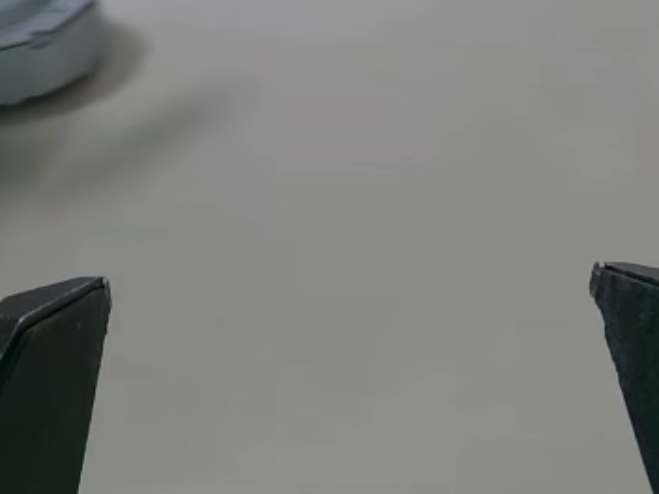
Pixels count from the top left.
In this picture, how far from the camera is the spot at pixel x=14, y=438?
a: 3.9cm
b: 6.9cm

b

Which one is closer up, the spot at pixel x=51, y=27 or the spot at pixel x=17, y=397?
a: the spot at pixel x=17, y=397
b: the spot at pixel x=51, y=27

a

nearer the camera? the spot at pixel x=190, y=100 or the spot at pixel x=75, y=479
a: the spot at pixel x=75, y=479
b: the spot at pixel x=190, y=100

a

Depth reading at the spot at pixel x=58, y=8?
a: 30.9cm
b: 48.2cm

a

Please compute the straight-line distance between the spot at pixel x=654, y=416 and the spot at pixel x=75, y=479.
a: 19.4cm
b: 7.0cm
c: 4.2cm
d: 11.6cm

b

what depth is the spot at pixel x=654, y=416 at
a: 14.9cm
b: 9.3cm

b

